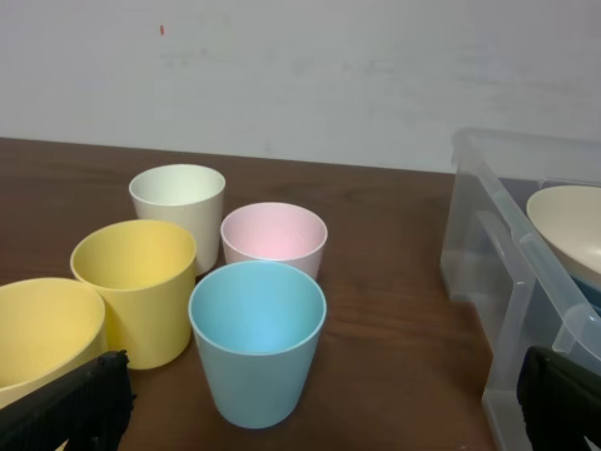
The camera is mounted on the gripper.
gripper to the pink cup @ <271, 231>: go left or go right? Format: JSON
=> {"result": "left"}
Which is closer to the gripper's jaws: the blue cup @ <257, 302>, or the yellow cup @ <132, 261>? Format: JSON
=> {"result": "blue cup"}
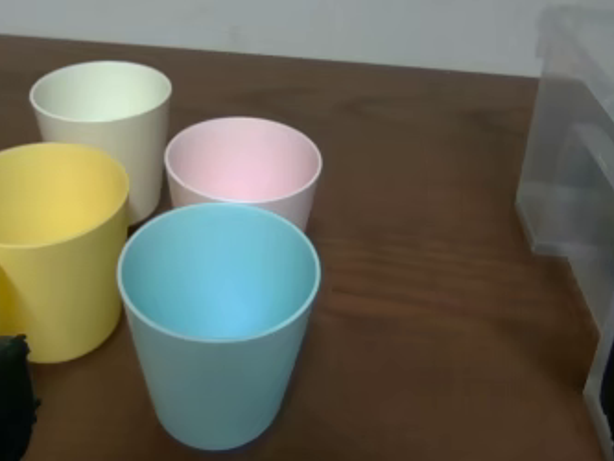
gripper to the pink cup @ <238, 159>: go left or go right? Format: JSON
=> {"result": "left"}
Which is closer to the gripper's jaws: the blue cup @ <218, 264>, or the yellow cup @ <34, 203>? Format: JSON
=> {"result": "blue cup"}
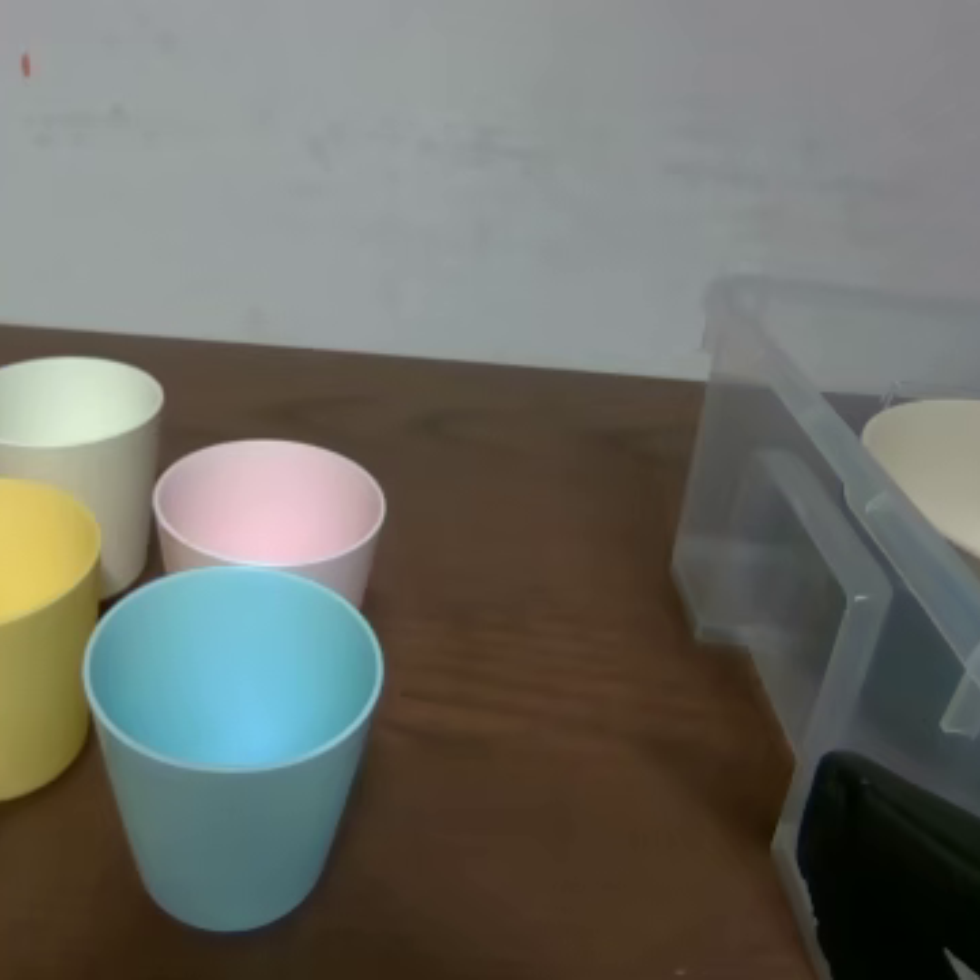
gripper to the blue cup @ <232, 657>: go left or go right? Format: JSON
=> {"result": "left"}
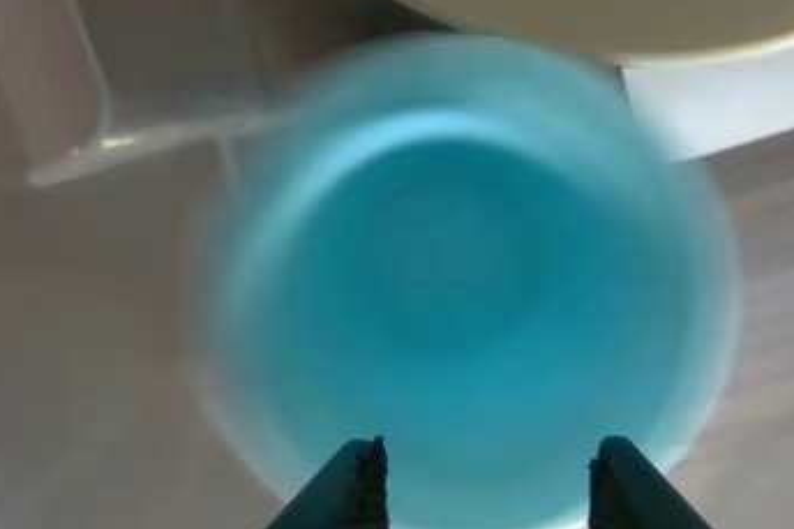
gripper to the container @ <33, 12>: go left or go right? Format: JSON
=> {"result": "left"}
